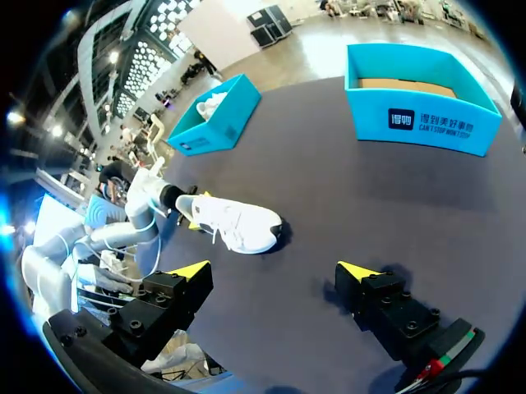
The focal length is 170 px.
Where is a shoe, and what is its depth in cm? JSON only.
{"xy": [249, 229], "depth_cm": 31.7}
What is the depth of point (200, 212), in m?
0.367
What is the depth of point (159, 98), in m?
5.081
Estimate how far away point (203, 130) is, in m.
0.505
